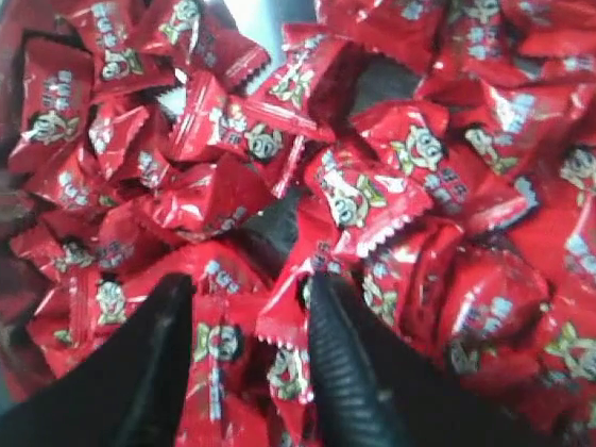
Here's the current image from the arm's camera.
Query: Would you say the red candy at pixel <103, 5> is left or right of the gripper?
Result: left
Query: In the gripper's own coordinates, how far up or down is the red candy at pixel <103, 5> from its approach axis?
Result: 6.2cm up
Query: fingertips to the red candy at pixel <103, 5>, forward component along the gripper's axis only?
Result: 7.8cm
